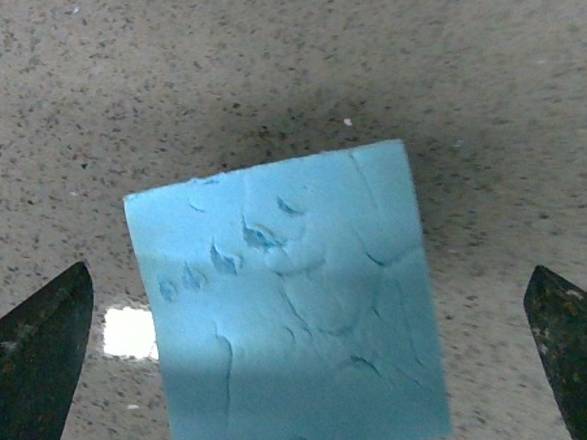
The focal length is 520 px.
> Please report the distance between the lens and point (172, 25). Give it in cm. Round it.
22 cm
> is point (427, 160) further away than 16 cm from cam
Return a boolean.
true
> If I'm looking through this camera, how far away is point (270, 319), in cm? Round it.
10 cm
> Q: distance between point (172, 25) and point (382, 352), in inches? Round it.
7 in
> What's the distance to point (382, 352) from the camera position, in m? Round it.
0.10 m
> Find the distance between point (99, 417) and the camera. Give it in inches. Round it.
8 in
